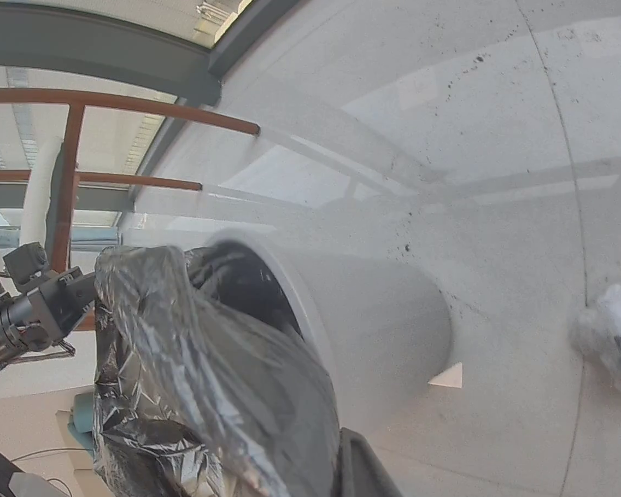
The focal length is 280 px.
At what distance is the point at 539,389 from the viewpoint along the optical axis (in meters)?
0.22

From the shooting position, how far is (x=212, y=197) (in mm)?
846

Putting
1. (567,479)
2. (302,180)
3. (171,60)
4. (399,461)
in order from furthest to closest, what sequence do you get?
(171,60) → (302,180) → (399,461) → (567,479)

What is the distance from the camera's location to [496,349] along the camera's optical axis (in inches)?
10.61

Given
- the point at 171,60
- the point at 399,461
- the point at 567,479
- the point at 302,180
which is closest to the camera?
the point at 567,479

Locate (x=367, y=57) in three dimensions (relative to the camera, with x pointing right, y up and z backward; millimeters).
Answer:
(91, 332, -441)

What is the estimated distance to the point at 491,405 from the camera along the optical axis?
0.857 ft

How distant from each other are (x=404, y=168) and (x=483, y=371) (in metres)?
0.29

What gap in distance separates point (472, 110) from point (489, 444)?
0.42 meters

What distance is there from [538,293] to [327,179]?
0.36 m

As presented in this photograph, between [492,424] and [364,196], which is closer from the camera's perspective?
[492,424]

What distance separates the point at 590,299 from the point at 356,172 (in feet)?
1.17

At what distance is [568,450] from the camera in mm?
179

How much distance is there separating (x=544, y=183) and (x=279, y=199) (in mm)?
457

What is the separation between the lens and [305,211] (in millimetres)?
512

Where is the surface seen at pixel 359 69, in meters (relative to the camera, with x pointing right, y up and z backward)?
(0.079, 0.312, -0.450)

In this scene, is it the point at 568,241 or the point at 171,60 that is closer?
the point at 568,241

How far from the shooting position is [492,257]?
0.29 metres

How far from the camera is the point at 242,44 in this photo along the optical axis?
764 millimetres

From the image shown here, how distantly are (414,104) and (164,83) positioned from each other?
77.3 centimetres

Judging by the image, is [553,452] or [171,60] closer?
[553,452]

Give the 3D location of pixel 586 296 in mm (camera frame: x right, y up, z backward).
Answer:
(279, -39, -205)

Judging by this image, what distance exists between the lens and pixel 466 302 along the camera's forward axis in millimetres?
304
